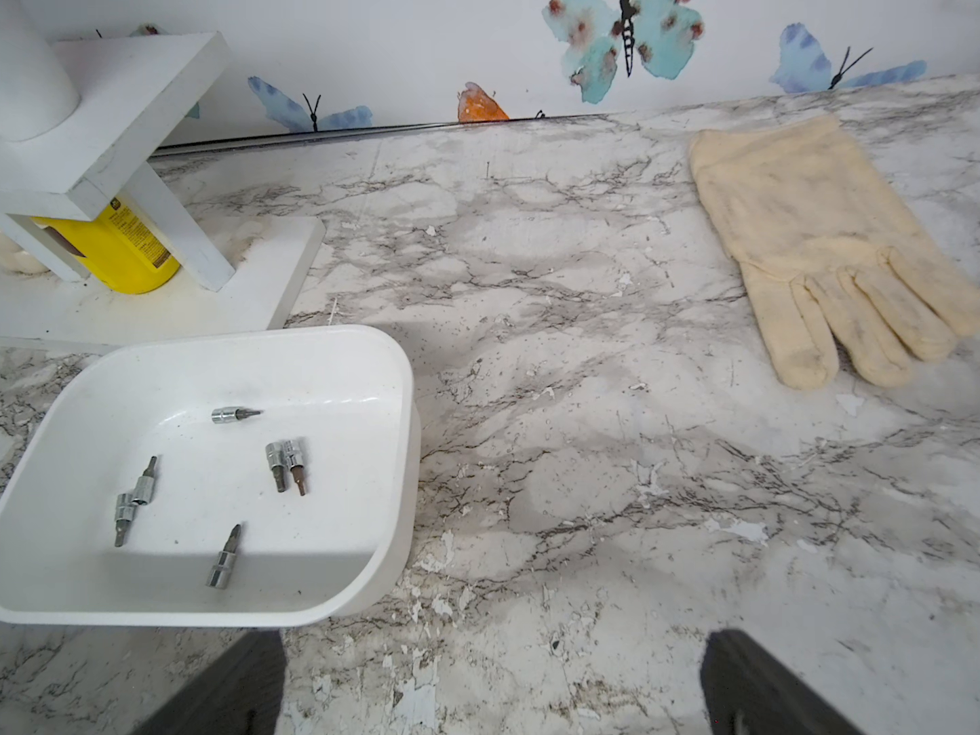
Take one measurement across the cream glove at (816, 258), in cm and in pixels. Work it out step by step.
True size ~ 24.2 cm
Edge pixels: (707, 130), (910, 368)
Apparent size = sqrt((910 - 707)**2 + (368 - 130)**2) = 313 px
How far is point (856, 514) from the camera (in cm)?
25.5
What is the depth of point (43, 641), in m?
0.29
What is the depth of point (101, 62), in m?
0.29
